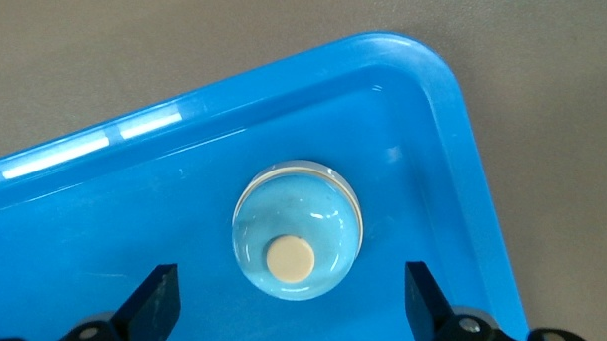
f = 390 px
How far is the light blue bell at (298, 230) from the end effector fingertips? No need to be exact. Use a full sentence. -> The distance from the fingertips to the light blue bell at (298, 230) is 2 centimeters.
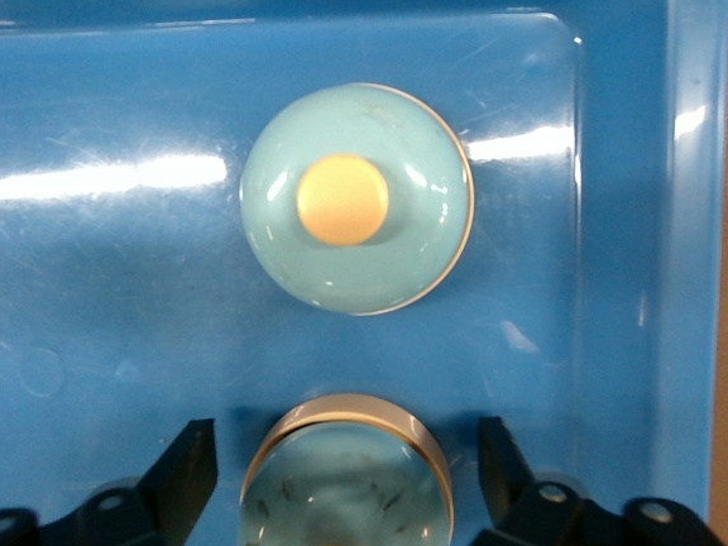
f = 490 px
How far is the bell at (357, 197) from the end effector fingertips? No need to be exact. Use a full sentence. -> The distance from the fingertips to the bell at (357, 197) is 9 centimeters.
